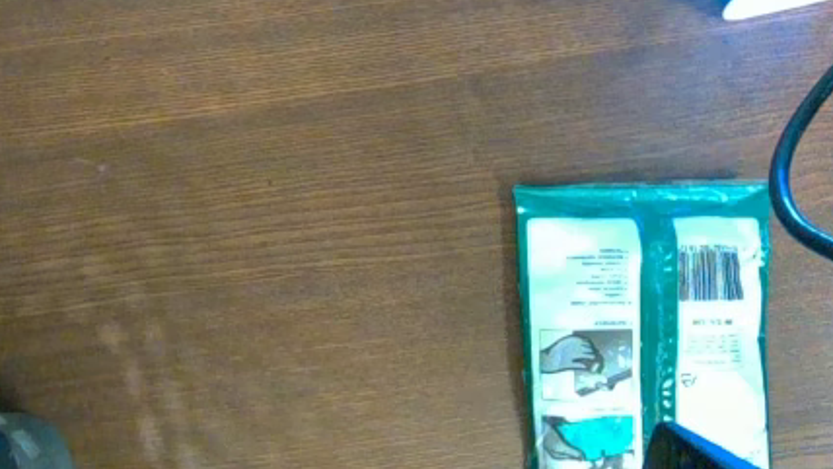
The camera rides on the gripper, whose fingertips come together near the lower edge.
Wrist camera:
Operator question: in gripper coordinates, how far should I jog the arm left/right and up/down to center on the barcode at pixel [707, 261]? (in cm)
Right 20.5 cm, then down 9.1 cm.

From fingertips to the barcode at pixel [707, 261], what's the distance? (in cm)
Roughly 32.6 cm.

